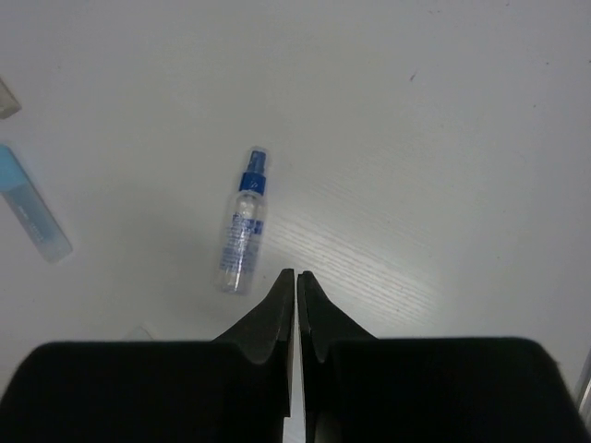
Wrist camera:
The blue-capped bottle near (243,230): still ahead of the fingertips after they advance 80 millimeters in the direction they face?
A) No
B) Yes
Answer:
B) Yes
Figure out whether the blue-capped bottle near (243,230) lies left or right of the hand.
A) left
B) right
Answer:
A) left
